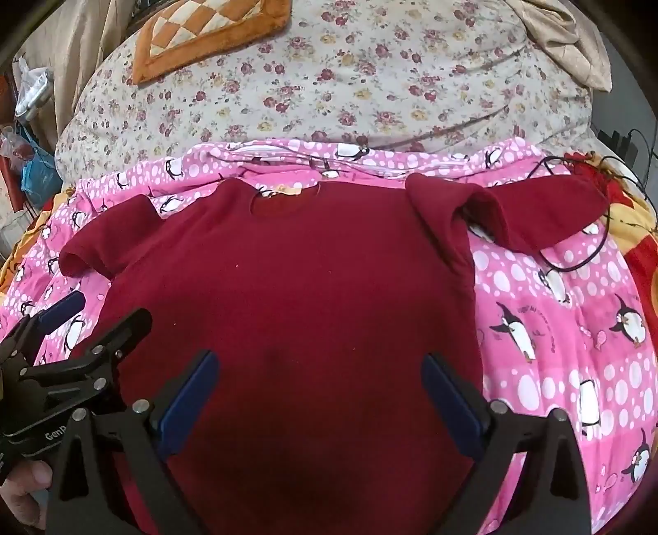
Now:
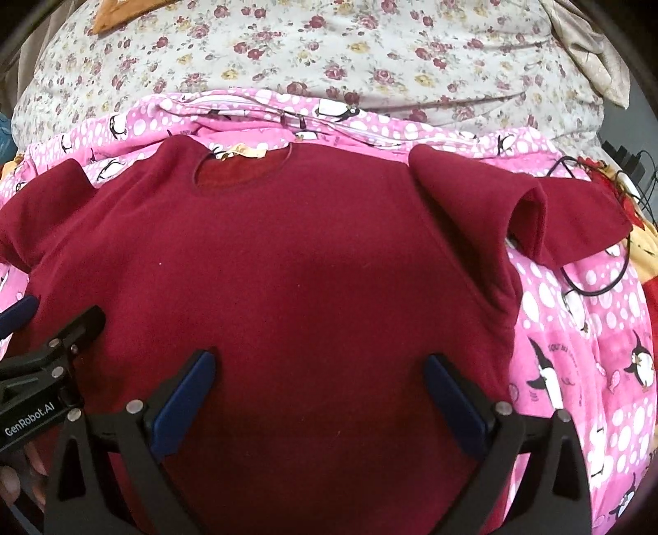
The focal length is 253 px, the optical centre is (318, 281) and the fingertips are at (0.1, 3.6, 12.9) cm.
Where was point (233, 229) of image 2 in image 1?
[276, 250]
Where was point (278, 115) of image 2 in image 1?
[307, 160]
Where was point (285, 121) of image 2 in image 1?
[313, 163]
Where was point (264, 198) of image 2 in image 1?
[304, 224]
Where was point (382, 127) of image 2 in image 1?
[388, 161]
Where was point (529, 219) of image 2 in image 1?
[492, 217]
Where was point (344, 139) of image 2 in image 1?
[360, 174]
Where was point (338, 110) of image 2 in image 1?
[353, 151]
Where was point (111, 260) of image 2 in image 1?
[189, 271]
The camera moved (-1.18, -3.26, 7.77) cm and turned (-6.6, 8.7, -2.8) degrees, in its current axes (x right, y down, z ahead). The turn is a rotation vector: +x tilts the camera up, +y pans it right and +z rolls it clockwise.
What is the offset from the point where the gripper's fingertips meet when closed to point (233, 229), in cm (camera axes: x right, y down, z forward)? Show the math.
In image 1: (276, 250)
Lens distortion: too large to triangulate
Depth by eye ≈ 15.1 cm
Right of the camera ≈ -5.4 cm
Down from the camera ≈ -3.2 cm
Offset = (right, down, depth) − fingertips = (-5.4, -3.2, 15.1) − (0.1, 3.6, 12.9) = (-5.5, -6.8, 2.2) cm
If I closed now, would that point be between the fingertips? no
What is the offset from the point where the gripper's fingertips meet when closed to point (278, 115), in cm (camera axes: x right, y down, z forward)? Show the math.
In image 1: (307, 160)
Lens distortion: too large to triangulate
Depth by eye ≈ 25.1 cm
Right of the camera ≈ -4.7 cm
Down from the camera ≈ -19.7 cm
Offset = (right, down, depth) − fingertips = (-4.7, -19.7, 25.1) − (0.1, 3.6, 12.9) = (-4.8, -23.3, 12.2) cm
If I closed now, would that point be between the fingertips? no
